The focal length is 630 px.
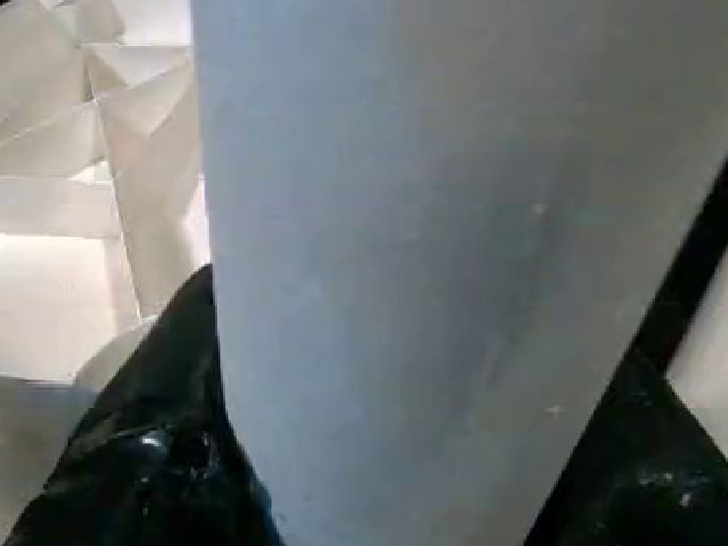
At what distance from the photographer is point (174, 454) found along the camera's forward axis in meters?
0.065

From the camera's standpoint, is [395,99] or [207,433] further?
[207,433]

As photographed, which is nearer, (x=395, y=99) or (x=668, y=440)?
(x=395, y=99)

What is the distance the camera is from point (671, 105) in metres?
0.044

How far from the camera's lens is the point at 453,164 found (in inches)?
1.74

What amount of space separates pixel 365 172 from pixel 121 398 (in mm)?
44

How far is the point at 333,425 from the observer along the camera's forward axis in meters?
0.061

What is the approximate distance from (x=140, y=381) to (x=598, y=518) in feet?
0.177

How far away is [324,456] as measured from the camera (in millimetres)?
64

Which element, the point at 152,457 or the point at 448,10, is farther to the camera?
the point at 152,457

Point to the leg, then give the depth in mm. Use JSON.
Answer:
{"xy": [450, 193], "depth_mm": 46}

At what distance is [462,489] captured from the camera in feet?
0.219

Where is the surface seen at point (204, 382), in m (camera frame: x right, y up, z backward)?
(-0.018, -0.013, -0.072)

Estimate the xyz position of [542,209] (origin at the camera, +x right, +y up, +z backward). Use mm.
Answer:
(13, 5, -47)

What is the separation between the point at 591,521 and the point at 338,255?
46mm

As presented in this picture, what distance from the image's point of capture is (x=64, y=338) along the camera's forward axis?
30.3 cm

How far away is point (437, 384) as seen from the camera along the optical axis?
2.23 inches

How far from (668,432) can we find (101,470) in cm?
6.0
